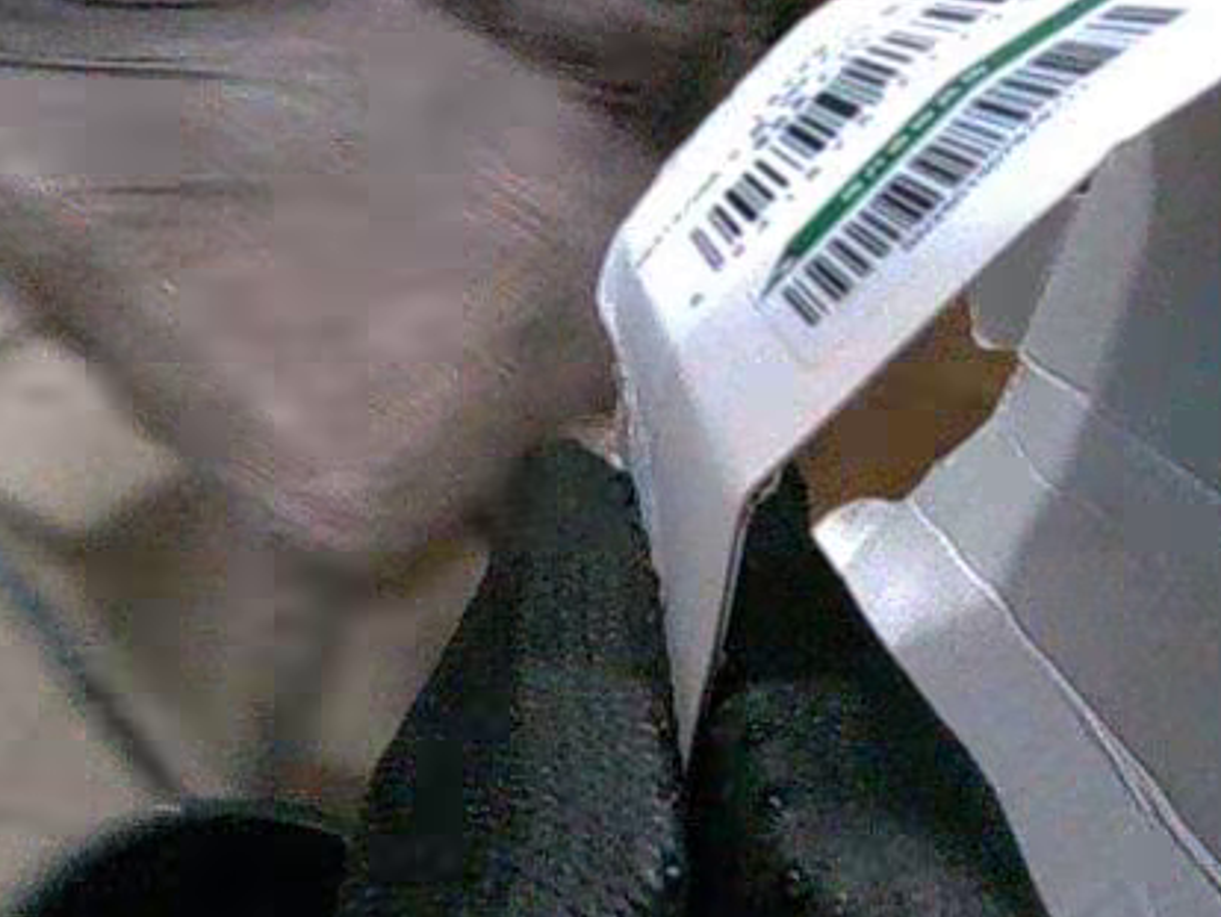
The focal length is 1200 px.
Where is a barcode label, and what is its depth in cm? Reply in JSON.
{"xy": [959, 151], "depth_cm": 6.7}
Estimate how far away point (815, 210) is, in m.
0.074
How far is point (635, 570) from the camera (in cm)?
7.2
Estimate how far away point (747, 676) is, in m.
0.065
